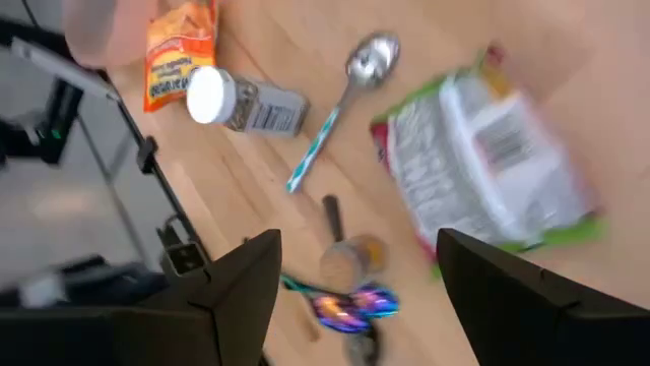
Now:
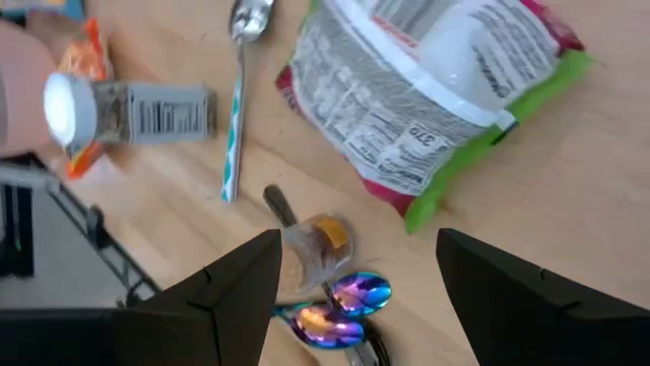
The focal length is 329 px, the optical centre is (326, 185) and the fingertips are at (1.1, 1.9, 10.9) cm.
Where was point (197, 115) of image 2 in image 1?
[292, 118]
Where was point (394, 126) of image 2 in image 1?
[459, 214]
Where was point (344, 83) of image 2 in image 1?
[433, 171]
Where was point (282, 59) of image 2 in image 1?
[380, 107]
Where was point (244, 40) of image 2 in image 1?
[355, 79]
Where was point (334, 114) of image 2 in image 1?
[418, 185]
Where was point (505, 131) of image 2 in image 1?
[531, 247]
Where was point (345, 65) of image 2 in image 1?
[441, 158]
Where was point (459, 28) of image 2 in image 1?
[529, 180]
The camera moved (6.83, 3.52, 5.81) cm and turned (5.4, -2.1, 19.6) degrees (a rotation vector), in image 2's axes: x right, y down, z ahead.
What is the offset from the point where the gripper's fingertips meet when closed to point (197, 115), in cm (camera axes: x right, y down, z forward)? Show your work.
Same point in image 1: (292, 118)
Lens distortion: small
With the camera's turn undone = (292, 118) rotated by (-5.4, 2.1, -19.6) degrees = (289, 162)
Disparity in x = 289 − 197 = 92 px
Pixels from centre = 289 − 326 = -37 px
Depth = (focal length × move right − pixels from centre × move ahead) ÷ disparity = (329 × 6.83 − (-37) × 5.81) ÷ 92 = (2247.07 − (-214.97)) ÷ 92 = 2462.04 ÷ 92 = 26.8 cm
Right of the camera = (x − centre x) × depth ÷ focal length = (197 − 326) × 26.8 ÷ 329 = -10.5 cm
Down from the camera = (y − centre y) × depth ÷ focal length = (115 − 185) × 26.8 ÷ 329 = -5.7 cm
From the fingertips = (right, down, depth) − fingertips = (-10.5, -5.7, 26.8) − (1.1, 1.9, 10.9) = (-11.6, -7.6, 15.9) cm
Between the fingers? no
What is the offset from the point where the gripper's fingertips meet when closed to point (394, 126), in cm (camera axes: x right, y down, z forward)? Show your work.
Same point in image 1: (459, 214)
Lens distortion: small
With the camera's turn undone = (459, 214) rotated by (-5.4, 2.1, -19.6) degrees = (481, 196)
Disparity in x = 481 − 394 = 87 px
Pixels from centre = 481 − 326 = 155 px
Depth = (focal length × move right − pixels from centre × move ahead) ÷ disparity = (329 × 6.83 − 155 × 5.81) ÷ 87 = (2247.07 − 900.55) ÷ 87 = 1346.52 ÷ 87 = 15.5 cm
Right of the camera = (x − centre x) × depth ÷ focal length = (394 − 326) × 15.5 ÷ 329 = 3.2 cm
Down from the camera = (y − centre y) × depth ÷ focal length = (126 − 185) × 15.5 ÷ 329 = -2.8 cm
From the fingertips = (right, down, depth) − fingertips = (3.2, -2.8, 15.5) − (1.1, 1.9, 10.9) = (2.1, -4.7, 4.6) cm
Between the fingers? no
